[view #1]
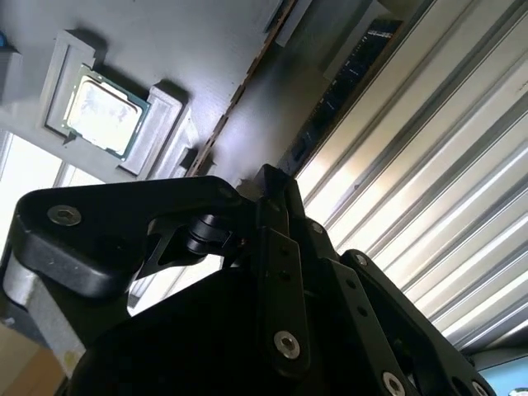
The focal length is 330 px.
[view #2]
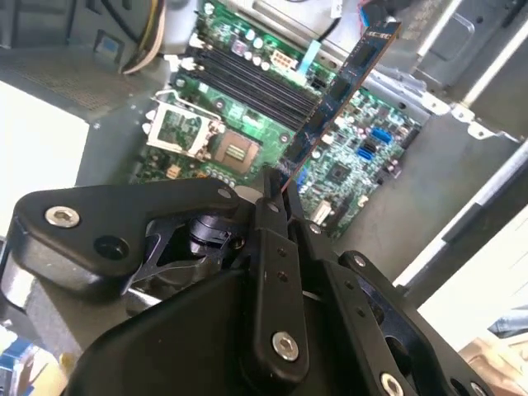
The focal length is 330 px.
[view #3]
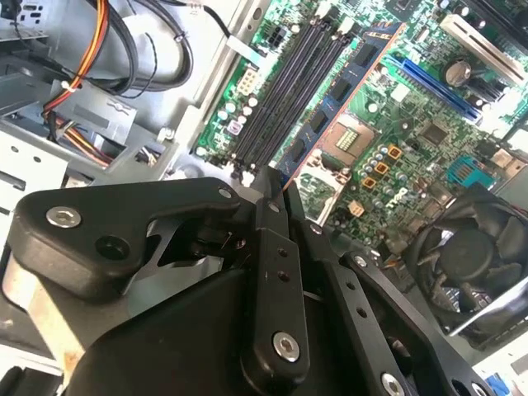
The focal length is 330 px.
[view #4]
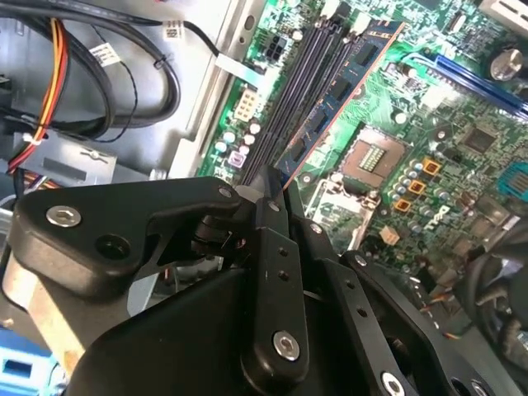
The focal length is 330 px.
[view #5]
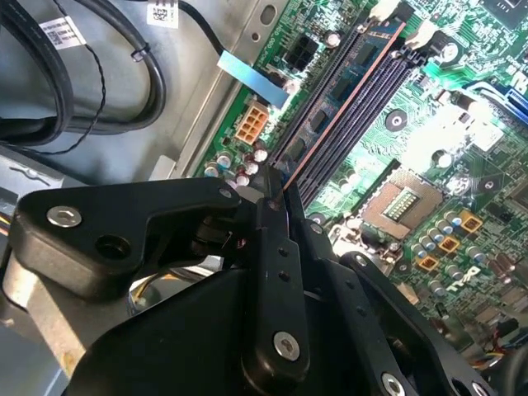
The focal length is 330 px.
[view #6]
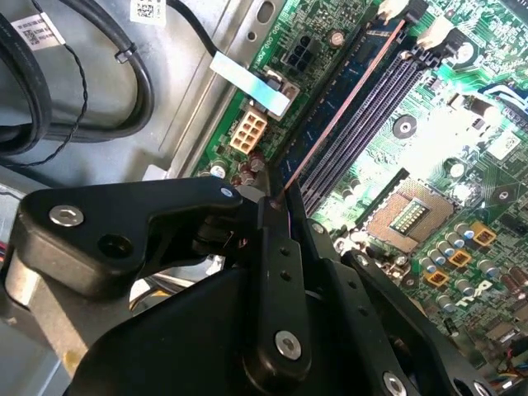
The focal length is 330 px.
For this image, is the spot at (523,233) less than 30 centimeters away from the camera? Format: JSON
{"result": true}

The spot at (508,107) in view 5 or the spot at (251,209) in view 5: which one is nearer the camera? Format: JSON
{"result": "spot at (251,209) in view 5"}

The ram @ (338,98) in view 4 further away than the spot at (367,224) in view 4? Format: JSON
{"result": false}

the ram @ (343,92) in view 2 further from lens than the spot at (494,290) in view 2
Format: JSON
{"result": false}

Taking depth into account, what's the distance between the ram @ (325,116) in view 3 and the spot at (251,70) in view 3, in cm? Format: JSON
{"result_cm": 14}

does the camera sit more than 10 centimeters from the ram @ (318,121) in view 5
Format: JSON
{"result": true}

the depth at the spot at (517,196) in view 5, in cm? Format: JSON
{"result_cm": 20}

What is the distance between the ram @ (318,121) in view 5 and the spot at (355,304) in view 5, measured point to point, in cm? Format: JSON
{"result_cm": 11}

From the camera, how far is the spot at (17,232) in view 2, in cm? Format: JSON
{"result_cm": 6}

